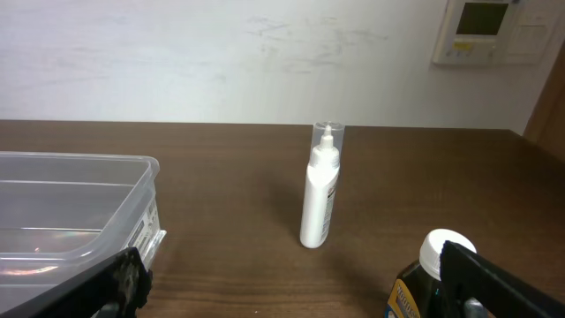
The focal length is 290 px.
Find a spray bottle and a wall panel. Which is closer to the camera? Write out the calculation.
Spray bottle: pixel (320, 187), depth: about 28.0 cm
Wall panel: pixel (485, 31), depth: about 55.0 cm
Compare the depths: 28.0 < 55.0
Closer: spray bottle
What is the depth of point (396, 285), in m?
0.220
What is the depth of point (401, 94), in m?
0.604
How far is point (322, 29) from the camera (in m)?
0.538
